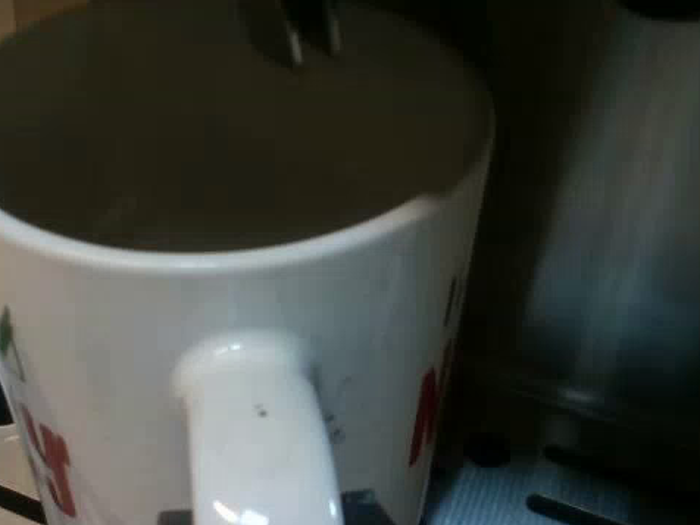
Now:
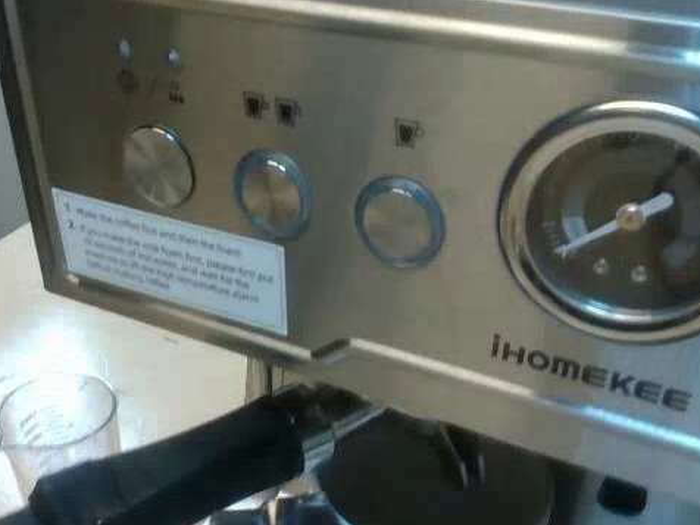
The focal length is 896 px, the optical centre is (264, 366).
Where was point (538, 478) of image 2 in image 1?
[463, 92]
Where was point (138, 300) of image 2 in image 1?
out of view
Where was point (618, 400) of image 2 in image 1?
out of view
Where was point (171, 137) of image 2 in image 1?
out of view
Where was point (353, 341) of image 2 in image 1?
out of view
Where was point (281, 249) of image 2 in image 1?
out of view
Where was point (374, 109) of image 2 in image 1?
out of view
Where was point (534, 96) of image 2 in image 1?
out of view
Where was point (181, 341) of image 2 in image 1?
out of view
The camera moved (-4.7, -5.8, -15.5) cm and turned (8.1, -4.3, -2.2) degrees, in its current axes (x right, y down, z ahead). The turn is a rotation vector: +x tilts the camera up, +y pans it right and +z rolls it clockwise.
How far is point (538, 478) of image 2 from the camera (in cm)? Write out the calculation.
Match in image 1: (463, 92)
Lens distortion: small
Corrected for the turn = (463, 92) rotated by (-8.1, 4.3, 2.2) degrees = (535, 231)
Disparity in y = 231 - 478 = -247 px
Pixels from centre = 231 - 366 = -135 px
Depth = (focal length * move down - pixels from centre * move ahead) / disparity = (896 * (-5.8) - (-135) * (-15.5)) / (-247) = (-5196.8 - 2092.5) / (-247) = -7289.3 / (-247) = 29.5 cm
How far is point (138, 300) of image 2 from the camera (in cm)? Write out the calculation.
Match in image 1: out of view, so can't triangulate
Estimated depth ≈ 24.2 cm
